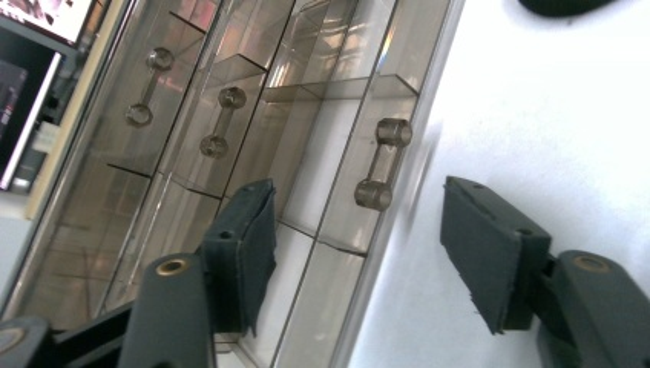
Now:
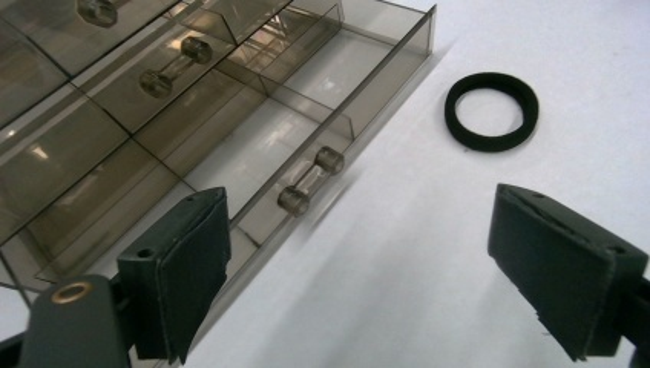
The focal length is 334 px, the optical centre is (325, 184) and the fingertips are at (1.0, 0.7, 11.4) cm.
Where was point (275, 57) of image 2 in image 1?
[308, 57]
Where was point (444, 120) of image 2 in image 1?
[523, 2]
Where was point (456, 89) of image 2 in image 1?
out of view
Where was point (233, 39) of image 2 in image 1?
[262, 68]
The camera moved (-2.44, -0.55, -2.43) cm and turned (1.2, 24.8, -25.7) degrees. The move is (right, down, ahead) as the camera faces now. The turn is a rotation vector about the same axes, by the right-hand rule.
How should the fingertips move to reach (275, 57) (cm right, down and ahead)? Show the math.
Match in image 1: (308, 57)
Lens distortion: small
Without the rotation = (308, 57) rotated by (-1.2, -24.8, 25.7) degrees = (220, 27)
Shift in x = 220 - 275 = -55 px
Pixels from centre = 220 - 325 = -105 px
Depth = (focal length · move right - pixels from centre · move ahead) / shift = (334 · (-2.44) - (-105) · (-2.43)) / (-55) = (-814.96 - 255.15) / (-55) = -1070.11 / (-55) = 19.5 cm
Right of the camera = (x - centre x) · depth / focal length = (275 - 325) · 19.5 / 334 = -2.9 cm
Down from the camera = (y - centre y) · depth / focal length = (57 - 184) · 19.5 / 334 = -7.4 cm
From the fingertips = (right, down, depth) - fingertips = (-2.9, -7.4, 19.5) - (1.0, 0.7, 11.4) = (-3.9, -8.1, 8.1) cm
Would closing now pinch that exact spot? no
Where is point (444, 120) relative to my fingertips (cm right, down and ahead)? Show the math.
Match in image 1: (523, 2)
Lens distortion: small
Without the rotation = (523, 2) rotated by (-1.2, -24.8, 25.7) degrees = (407, 97)
Shift in x = 407 - 444 = -37 px
Pixels from centre = 407 - 325 = 82 px
Depth = (focal length · move right - pixels from centre · move ahead) / shift = (334 · (-2.44) - 82 · (-2.43)) / (-37) = (-814.96 - (-199.26)) / (-37) = -615.7 / (-37) = 16.6 cm
Right of the camera = (x - centre x) · depth / focal length = (444 - 325) · 16.6 / 334 = 5.9 cm
Down from the camera = (y - centre y) · depth / focal length = (120 - 184) · 16.6 / 334 = -3.2 cm
From the fingertips = (right, down, depth) - fingertips = (5.9, -3.2, 16.6) - (1.0, 0.7, 11.4) = (4.9, -3.9, 5.2) cm
Would closing now pinch that exact spot? no
